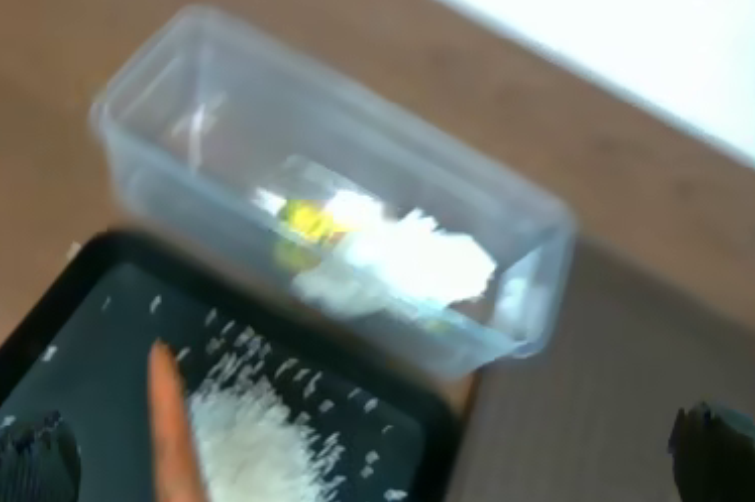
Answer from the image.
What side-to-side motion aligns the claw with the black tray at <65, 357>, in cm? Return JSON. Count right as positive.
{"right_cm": -19.1}

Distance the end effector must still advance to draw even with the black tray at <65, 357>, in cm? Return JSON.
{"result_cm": 25.6}

